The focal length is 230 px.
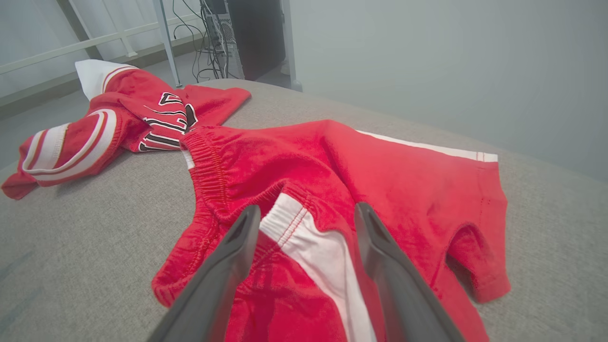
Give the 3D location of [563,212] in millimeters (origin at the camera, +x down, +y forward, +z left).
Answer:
(34, 175, -206)

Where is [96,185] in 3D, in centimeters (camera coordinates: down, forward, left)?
(1.5, 22.5, 20.5)

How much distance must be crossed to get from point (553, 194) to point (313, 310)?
233mm

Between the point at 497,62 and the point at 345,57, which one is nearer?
the point at 497,62

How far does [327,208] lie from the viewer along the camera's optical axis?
12.2 cm

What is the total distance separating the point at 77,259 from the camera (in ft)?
0.537

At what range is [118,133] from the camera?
0.239 meters

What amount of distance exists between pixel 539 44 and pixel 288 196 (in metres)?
0.483

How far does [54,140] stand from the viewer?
0.205 metres

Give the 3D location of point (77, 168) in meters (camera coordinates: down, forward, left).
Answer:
(-0.001, 0.219, 0.220)

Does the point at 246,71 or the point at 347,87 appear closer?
the point at 347,87

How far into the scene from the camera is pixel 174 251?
129 millimetres

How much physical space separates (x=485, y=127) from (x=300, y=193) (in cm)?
50.0

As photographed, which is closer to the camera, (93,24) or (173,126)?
(173,126)

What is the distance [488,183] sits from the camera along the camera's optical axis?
18.9cm

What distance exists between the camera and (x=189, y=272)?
12.6 cm

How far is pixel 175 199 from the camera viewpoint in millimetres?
198

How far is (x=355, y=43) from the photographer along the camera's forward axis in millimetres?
538

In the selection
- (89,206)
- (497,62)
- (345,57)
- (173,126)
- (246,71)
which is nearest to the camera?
(89,206)

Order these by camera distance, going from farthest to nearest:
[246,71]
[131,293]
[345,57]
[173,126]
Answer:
1. [246,71]
2. [345,57]
3. [173,126]
4. [131,293]

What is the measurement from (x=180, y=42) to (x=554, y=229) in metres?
1.763

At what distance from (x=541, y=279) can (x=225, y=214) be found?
200 mm

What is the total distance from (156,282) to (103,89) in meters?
0.313
